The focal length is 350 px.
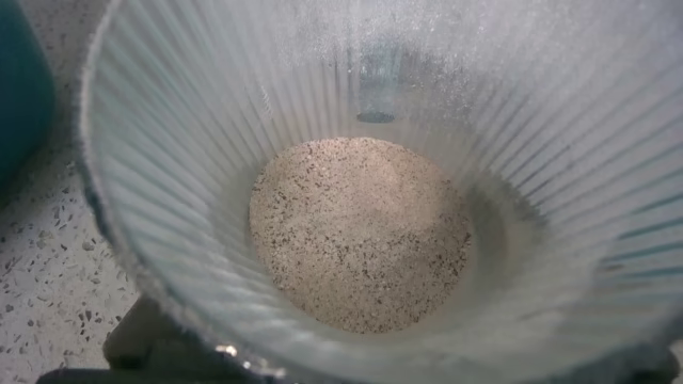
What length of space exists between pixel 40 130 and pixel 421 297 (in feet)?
0.579

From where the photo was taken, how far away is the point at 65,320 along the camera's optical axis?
0.128 metres

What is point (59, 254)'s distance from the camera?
138 millimetres

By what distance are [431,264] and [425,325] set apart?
23mm

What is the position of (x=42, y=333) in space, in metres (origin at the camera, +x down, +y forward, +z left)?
(0.051, 0.127, 0.110)

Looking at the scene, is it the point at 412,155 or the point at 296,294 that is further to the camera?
the point at 412,155

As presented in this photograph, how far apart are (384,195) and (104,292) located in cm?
11.5

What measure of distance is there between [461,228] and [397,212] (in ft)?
0.084

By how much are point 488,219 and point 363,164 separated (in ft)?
0.175

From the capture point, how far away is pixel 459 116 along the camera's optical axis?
0.133 metres

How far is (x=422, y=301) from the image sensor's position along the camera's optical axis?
0.126 meters

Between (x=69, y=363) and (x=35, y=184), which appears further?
(x=35, y=184)

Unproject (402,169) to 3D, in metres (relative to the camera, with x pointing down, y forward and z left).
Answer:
(-0.011, 0.145, -0.027)

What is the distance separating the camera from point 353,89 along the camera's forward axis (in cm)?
13.7

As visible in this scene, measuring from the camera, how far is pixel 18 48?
5.01 inches

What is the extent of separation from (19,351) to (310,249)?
111mm

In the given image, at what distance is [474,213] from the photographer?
0.448 feet

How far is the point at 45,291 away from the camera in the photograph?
13.2 cm

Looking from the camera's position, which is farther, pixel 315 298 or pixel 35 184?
pixel 35 184

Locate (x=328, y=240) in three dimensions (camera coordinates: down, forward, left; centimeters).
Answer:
(1.7, 13.3, 0.4)

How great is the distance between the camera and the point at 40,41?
0.589 ft
